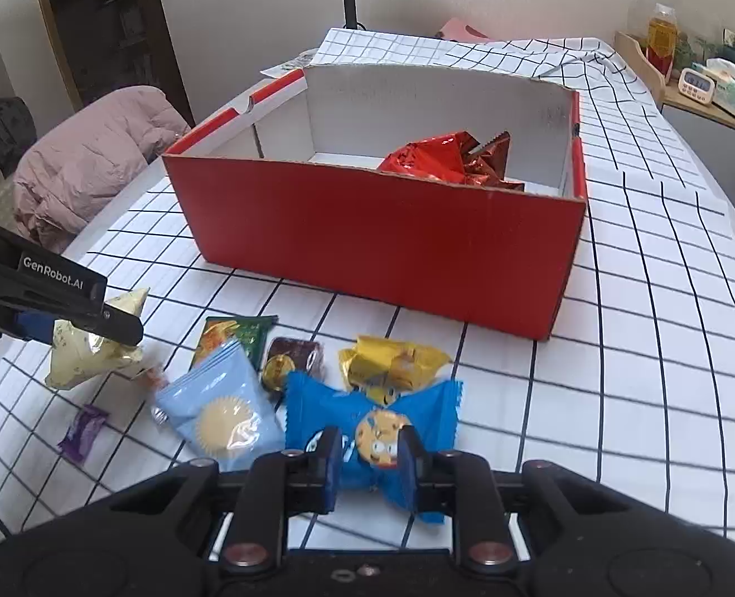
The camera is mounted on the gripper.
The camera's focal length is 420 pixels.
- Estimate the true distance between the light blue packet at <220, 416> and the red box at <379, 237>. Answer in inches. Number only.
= 5.2
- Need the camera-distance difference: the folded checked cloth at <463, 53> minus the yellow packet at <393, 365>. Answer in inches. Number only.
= 20.6
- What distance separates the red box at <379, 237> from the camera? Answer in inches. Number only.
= 9.4
